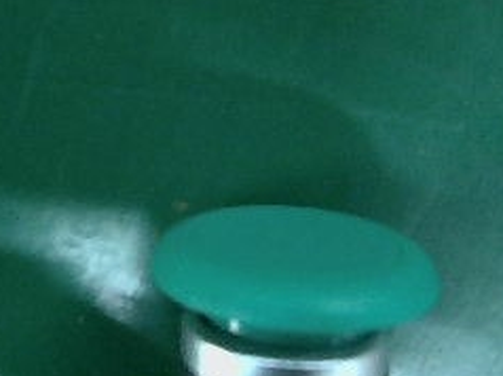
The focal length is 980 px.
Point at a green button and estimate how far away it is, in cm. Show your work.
Position in the image: (269, 269)
Endpoints: (153, 272), (434, 272)
Span in pixels = 434 - 153 = 281 px
Physical span ~ 3.9 cm
Depth = focal length * physical span / span in pixels = 980 * 3.9 / 281 = 13.6 cm
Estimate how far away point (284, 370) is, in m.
0.129
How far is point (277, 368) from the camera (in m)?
0.129
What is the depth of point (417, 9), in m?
0.142
